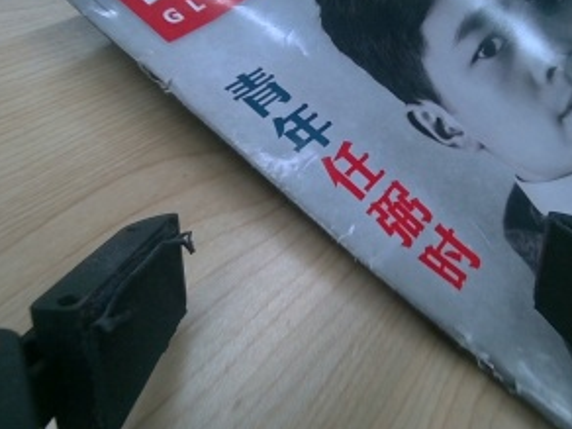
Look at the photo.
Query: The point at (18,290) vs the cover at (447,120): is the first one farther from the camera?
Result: No.
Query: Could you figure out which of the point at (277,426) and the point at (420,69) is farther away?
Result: The point at (420,69).
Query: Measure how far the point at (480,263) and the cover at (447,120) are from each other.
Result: 6.0 cm.
